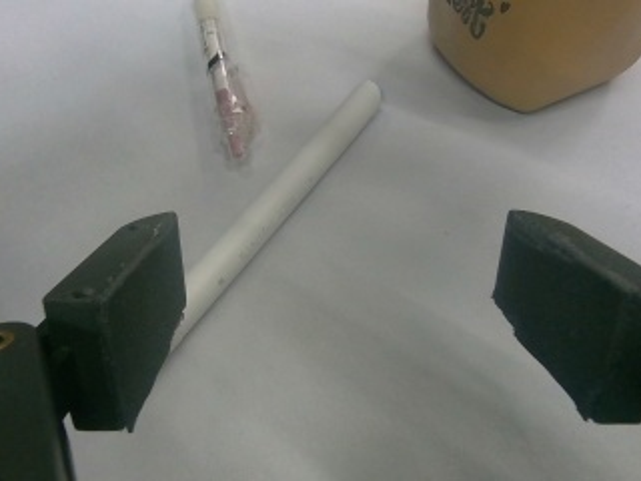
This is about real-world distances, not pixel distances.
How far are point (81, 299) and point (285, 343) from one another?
2.91 inches

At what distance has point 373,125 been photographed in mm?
175

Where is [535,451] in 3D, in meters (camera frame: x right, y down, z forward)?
(0.053, 0.052, 0.107)

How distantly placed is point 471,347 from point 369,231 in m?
0.049

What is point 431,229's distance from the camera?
0.478 ft

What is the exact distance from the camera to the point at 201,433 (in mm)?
117

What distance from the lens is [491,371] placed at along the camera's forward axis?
0.119m

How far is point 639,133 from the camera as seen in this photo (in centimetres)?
15.8

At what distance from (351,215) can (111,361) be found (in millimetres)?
100

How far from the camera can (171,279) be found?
0.088 metres

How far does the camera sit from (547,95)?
0.520 feet

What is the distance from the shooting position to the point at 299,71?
0.651ft

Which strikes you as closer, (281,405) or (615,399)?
(615,399)

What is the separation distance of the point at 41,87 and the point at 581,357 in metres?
0.251

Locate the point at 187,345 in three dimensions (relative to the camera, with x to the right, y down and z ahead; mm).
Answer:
(-41, 32, 132)

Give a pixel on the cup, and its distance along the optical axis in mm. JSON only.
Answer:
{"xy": [543, 51], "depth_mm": 144}

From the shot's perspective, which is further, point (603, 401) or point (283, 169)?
point (283, 169)

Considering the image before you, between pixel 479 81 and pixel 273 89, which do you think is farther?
pixel 273 89
